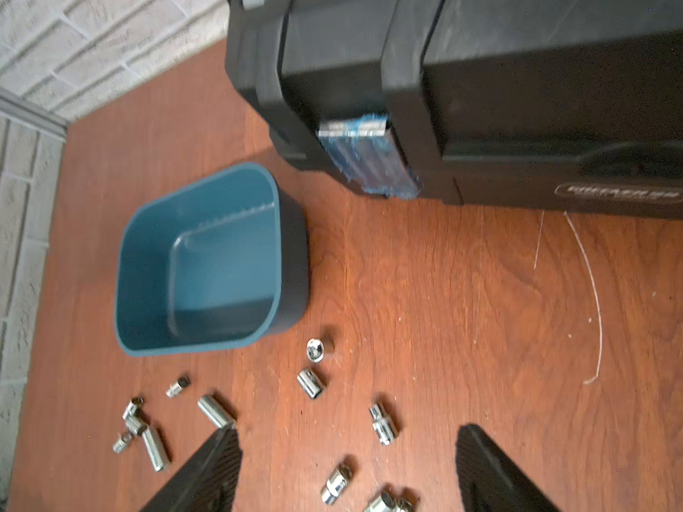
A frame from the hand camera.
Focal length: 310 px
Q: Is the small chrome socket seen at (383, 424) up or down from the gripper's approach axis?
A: down
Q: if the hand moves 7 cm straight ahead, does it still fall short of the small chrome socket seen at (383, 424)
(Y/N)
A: Y
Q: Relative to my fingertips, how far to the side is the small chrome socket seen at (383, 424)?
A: 2.4 cm to the right
